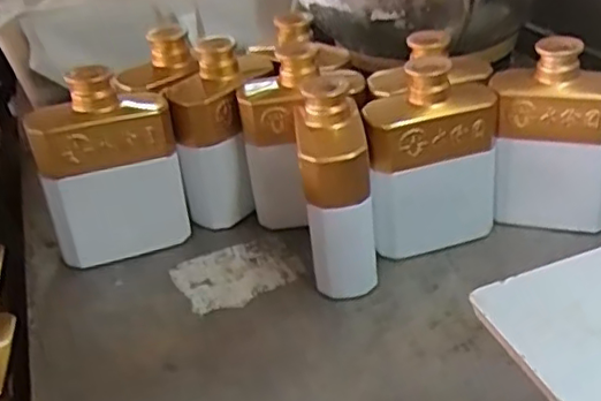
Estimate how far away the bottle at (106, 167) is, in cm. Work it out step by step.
Opposite edges: (82, 66), (132, 257)
Real size ≈ 18.1 cm
Size in pixels = √((132 − 82)² + (257 − 66)²) = 197 px
Focal length ≈ 700 px
Depth = focal length × real size ÷ size in pixels = 700 × 18.1 ÷ 197 = 64.3 cm
